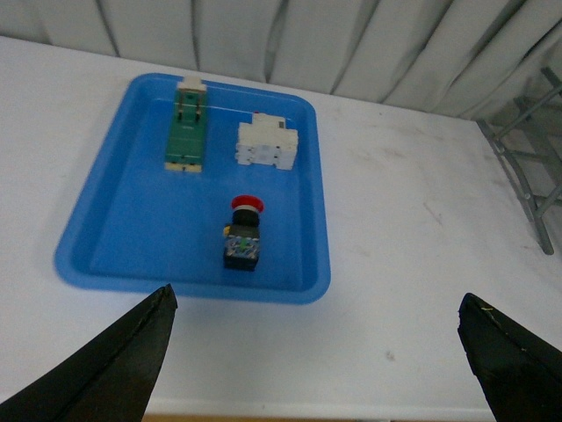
the white blocky component at <266, 142> span across (cm): 7.3
estimated 3D distance, the blue tray at <145, 226> to the white blocky component at <266, 142> (cm): 17.4
sensor-to-white blocky component at <266, 142> distance (cm): 43.5
